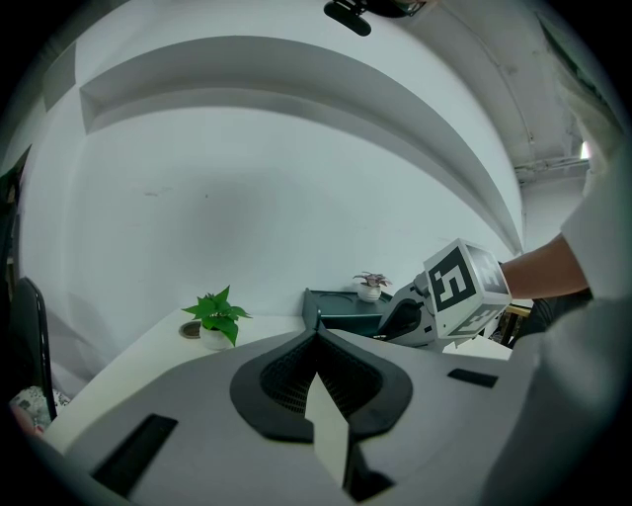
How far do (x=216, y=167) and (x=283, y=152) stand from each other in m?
0.18

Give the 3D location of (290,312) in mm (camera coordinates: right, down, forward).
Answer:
(-66, 160, 384)

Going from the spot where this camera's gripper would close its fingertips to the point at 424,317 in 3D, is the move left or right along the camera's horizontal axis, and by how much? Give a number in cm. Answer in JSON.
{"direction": "right", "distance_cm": 14.2}

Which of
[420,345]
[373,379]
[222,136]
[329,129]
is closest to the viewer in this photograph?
[373,379]

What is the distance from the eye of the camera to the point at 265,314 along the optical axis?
36.4 cm

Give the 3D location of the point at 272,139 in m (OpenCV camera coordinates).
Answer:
(-0.119, -0.315, 0.344)

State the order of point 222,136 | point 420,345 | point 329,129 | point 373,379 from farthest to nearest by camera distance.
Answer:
point 329,129 → point 222,136 → point 420,345 → point 373,379

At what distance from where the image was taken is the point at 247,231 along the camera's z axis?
34.4 centimetres

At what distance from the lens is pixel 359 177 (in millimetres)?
424

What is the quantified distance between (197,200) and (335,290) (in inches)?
17.32

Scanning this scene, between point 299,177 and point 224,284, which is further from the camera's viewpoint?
point 299,177

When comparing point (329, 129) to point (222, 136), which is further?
point (329, 129)

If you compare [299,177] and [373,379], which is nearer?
[373,379]

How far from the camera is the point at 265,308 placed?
14.32 inches

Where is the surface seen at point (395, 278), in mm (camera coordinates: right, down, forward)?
(281, 86, 482)

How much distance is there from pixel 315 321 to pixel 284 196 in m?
0.30

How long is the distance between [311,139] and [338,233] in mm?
291

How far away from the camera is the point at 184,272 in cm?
30.3

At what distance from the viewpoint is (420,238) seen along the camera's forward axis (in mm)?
515

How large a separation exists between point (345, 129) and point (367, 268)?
1.506 ft

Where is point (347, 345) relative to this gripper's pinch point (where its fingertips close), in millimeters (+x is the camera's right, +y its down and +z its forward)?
(11, 1, -31)

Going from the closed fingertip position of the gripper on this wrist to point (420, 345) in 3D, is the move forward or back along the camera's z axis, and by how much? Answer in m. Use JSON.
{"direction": "forward", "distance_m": 0.050}

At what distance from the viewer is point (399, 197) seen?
474 mm

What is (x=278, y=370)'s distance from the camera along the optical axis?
0.06 m

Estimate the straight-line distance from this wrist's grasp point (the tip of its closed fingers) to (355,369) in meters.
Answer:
0.05

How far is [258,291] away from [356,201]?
375 millimetres

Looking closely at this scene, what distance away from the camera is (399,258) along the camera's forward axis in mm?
484
